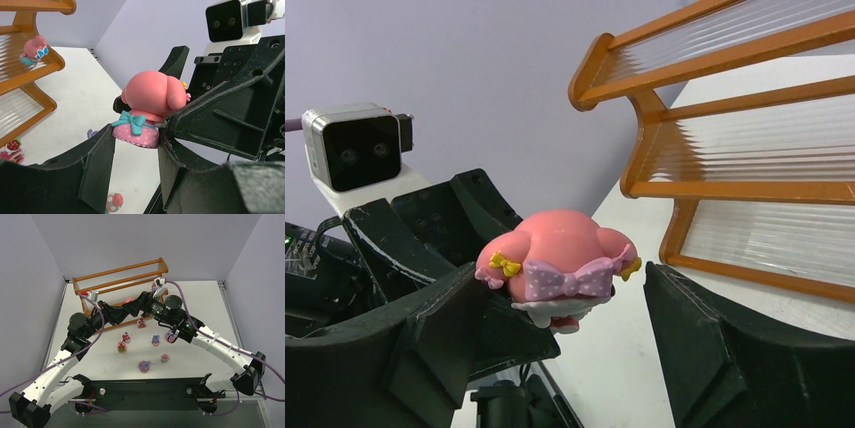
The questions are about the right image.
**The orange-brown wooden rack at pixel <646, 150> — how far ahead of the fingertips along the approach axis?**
0.300 meters

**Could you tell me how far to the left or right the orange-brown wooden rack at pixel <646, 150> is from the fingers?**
0.112 meters to the right

